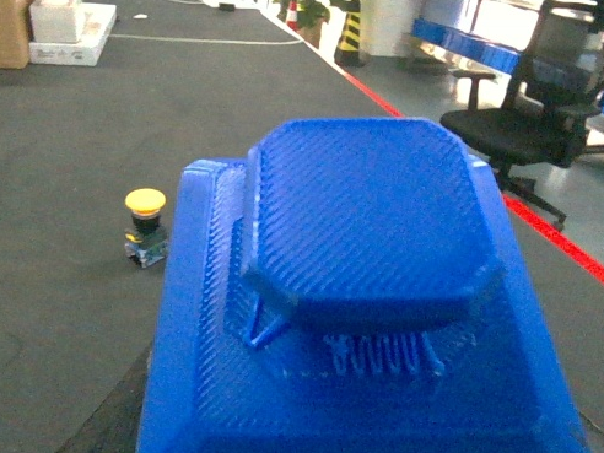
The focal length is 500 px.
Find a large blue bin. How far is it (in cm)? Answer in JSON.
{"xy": [352, 335], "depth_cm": 6.2}
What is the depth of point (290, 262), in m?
0.06
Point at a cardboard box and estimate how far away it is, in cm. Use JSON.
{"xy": [82, 53], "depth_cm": 112.1}
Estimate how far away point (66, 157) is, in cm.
73.9
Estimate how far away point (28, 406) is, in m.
0.37
